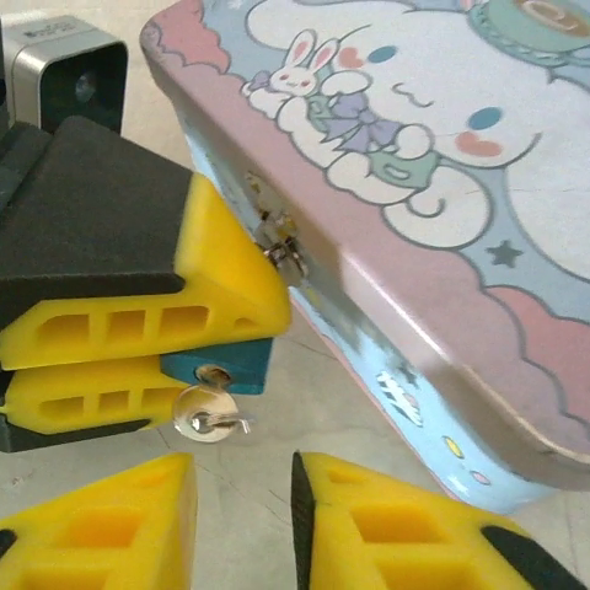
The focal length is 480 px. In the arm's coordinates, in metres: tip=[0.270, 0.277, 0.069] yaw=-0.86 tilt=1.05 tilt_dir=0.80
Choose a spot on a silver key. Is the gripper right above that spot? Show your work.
Silver key: pixel (203, 416)
Spot straight below the gripper: (279, 524)
Offset right in the image ~ -0.014 m
Offset up in the image ~ 0.020 m
Image right, in the arm's axes = (cos(yaw), sin(yaw)) = (cos(-0.86), sin(-0.86)) = (0.652, -0.758)
Image up, in the arm's axes = (-sin(yaw), cos(yaw)) = (0.758, 0.652)
Move = offset right * image right + offset up * image up = -0.014 * (0.652, -0.758) + 0.020 * (0.758, 0.652) = (0.006, 0.024) m
New position = tip + move = (0.270, 0.277) + (0.006, 0.024) = (0.276, 0.301) m
Length of the move = sqrt(0.006**2 + 0.024**2) = 0.025 m
Lined up (within 0.02 m)? 0.025 >= 0.02, so no
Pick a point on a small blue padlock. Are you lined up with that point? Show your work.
Small blue padlock: pixel (242, 361)
Spot straight below the gripper: (279, 524)
Offset right in the image ~ 0.000 m
Offset up in the image ~ 0.025 m
Image right, in the arm's axes = (cos(yaw), sin(yaw)) = (cos(-0.86), sin(-0.86)) = (0.652, -0.758)
Image up, in the arm's axes = (-sin(yaw), cos(yaw)) = (0.758, 0.652)
Move = offset right * image right + offset up * image up = 0.000 * (0.652, -0.758) + 0.025 * (0.758, 0.652) = (0.019, 0.016) m
New position = tip + move = (0.270, 0.277) + (0.019, 0.016) = (0.289, 0.293) m
Length of the move = sqrt(0.019**2 + 0.016**2) = 0.025 m
Lined up (within 0.02 m)? 0.025 >= 0.02, so no
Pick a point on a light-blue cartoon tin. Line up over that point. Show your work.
Light-blue cartoon tin: pixel (440, 184)
Spot straight below the gripper: (279, 524)
Offset right in the image ~ 0.044 m
Offset up in the image ~ 0.052 m
Image right, in the arm's axes = (cos(yaw), sin(yaw)) = (cos(-0.86), sin(-0.86)) = (0.652, -0.758)
Image up, in the arm's axes = (-sin(yaw), cos(yaw)) = (0.758, 0.652)
Move = offset right * image right + offset up * image up = 0.044 * (0.652, -0.758) + 0.052 * (0.758, 0.652) = (0.068, 0.001) m
New position = tip + move = (0.270, 0.277) + (0.068, 0.001) = (0.338, 0.278) m
Length of the move = sqrt(0.068**2 + 0.001**2) = 0.068 m
Lined up before moving (within 0.02 m)? 0.068 >= 0.02, so no
